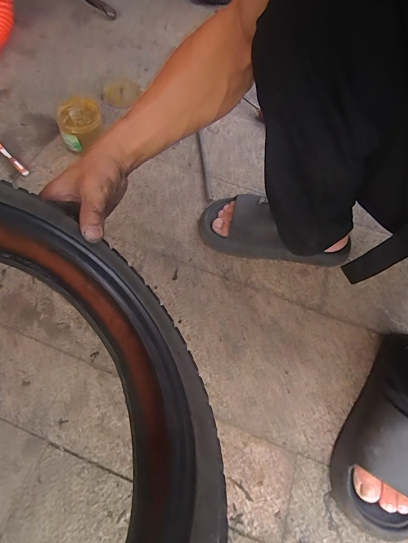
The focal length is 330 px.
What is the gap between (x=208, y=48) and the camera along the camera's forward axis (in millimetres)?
325

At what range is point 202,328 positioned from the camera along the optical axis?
20.33 inches

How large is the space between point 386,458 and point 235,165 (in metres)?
0.52

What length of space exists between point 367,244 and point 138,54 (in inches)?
28.61

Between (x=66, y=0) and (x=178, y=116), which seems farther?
(x=66, y=0)

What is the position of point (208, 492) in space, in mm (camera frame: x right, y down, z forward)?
(2, 149, 244)

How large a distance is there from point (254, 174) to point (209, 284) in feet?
0.86

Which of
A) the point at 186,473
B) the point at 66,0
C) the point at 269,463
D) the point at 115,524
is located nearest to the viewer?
the point at 186,473

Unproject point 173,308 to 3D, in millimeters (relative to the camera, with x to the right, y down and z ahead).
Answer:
(-49, 52, 525)

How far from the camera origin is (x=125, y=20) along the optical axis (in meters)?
0.85

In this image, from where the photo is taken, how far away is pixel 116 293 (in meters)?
0.32

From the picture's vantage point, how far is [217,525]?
0.23 m

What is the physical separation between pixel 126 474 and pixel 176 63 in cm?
49.1

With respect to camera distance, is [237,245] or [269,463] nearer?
[269,463]

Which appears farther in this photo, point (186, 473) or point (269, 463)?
point (269, 463)

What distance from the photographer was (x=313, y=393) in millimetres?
497

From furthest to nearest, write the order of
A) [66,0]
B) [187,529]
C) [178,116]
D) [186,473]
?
[66,0]
[178,116]
[186,473]
[187,529]

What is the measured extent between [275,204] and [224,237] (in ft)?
0.45

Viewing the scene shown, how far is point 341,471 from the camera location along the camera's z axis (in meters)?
0.45

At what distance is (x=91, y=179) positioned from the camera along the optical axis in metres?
0.31

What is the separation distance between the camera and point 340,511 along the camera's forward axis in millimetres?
441

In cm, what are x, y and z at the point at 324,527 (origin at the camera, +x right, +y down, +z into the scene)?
(14.1, 29.8, 43.4)

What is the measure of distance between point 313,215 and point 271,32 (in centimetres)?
23.9
